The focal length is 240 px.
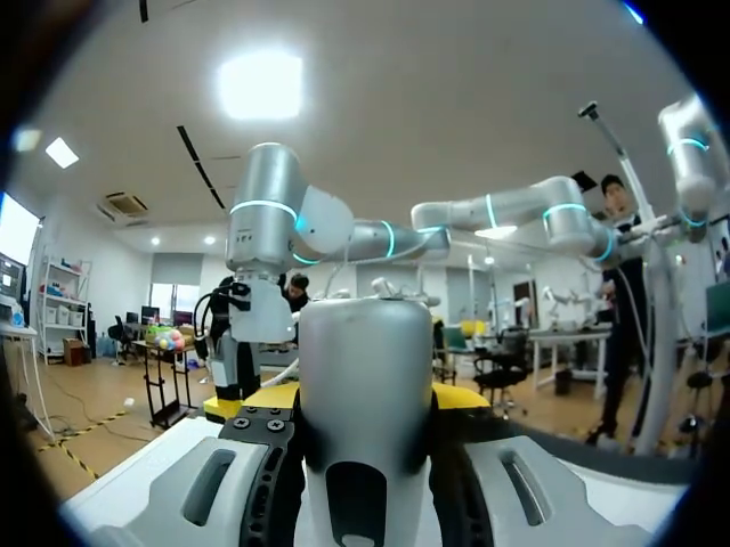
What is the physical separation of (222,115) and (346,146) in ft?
4.06

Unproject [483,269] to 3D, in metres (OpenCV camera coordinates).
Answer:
(2.448, -0.280, 4.888)

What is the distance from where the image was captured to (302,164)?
7.626ft

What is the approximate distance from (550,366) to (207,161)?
5.98m

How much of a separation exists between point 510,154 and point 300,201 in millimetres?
2605

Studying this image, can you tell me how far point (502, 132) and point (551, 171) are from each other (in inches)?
40.65

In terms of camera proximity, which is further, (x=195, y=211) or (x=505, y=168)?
(x=195, y=211)

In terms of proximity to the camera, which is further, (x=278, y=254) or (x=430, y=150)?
(x=430, y=150)

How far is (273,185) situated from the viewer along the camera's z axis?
285mm

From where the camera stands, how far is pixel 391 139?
2.01m

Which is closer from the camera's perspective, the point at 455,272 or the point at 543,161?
the point at 543,161

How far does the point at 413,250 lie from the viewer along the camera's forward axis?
1.973 ft

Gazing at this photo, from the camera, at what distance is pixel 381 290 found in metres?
1.48

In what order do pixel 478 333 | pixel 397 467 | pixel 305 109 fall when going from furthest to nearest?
1. pixel 478 333
2. pixel 305 109
3. pixel 397 467

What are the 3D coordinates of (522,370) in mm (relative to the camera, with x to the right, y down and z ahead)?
(1610, 940, 2072)

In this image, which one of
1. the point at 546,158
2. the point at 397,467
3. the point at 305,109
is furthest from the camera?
the point at 546,158

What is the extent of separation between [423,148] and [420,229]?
193.5 centimetres

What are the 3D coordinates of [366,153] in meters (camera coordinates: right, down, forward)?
(-0.043, -1.311, 2.207)

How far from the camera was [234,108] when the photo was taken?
131.1 cm

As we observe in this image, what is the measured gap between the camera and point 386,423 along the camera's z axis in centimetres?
6.9

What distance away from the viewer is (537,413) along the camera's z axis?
1.76m

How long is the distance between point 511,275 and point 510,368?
351.4 cm

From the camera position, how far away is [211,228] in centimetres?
345.8
